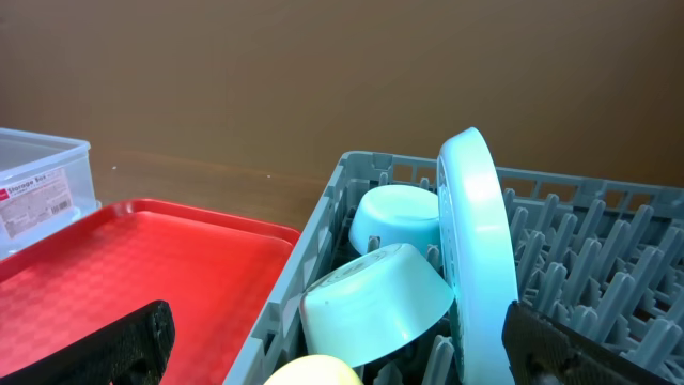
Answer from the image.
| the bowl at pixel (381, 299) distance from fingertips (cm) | 12 |
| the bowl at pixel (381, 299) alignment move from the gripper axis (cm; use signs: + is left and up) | [-3, -8] |
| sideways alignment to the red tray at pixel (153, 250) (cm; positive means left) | 23 |
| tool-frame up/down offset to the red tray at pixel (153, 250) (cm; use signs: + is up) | -17 |
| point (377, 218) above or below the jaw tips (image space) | above |
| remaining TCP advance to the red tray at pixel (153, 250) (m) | 0.28 |
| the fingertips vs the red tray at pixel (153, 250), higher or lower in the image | lower |
